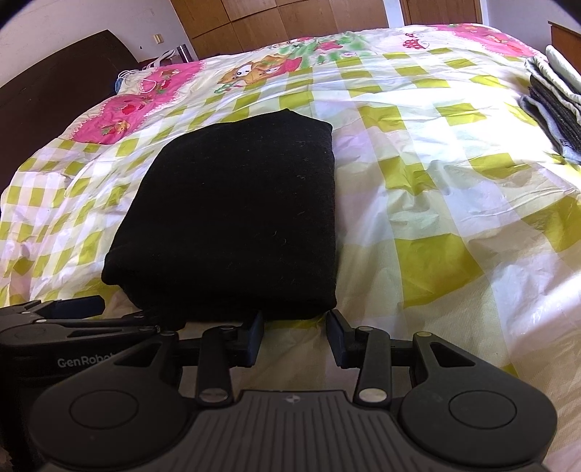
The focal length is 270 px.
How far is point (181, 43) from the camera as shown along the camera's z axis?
164.4cm

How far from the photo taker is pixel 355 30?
161.0 centimetres

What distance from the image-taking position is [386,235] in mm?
186

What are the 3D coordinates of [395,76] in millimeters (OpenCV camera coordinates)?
(184, -315, 381)

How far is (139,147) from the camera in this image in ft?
1.758

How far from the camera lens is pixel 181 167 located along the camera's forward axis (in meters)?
0.244

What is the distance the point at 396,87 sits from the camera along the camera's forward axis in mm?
349

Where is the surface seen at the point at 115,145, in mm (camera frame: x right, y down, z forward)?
(-465, -285, 561)

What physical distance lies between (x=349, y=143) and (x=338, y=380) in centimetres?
23.8

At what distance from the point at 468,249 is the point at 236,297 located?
15.7 centimetres

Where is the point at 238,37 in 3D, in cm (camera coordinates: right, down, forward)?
(-45.5, -183.9, 172.8)

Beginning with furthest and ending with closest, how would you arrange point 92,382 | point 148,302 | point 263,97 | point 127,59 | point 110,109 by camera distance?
1. point 127,59
2. point 110,109
3. point 263,97
4. point 148,302
5. point 92,382

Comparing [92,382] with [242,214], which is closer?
[92,382]

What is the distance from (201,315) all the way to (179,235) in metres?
0.061

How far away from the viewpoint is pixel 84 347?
7.4 centimetres

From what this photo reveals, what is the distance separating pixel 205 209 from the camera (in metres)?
0.201

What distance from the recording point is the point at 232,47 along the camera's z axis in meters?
1.805

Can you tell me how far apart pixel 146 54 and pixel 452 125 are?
2.021 m

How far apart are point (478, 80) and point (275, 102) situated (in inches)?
13.99

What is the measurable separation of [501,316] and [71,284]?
467mm

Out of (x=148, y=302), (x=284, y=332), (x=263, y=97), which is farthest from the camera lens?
(x=263, y=97)

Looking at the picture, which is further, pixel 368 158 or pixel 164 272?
pixel 368 158

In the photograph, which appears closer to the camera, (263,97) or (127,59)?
(263,97)
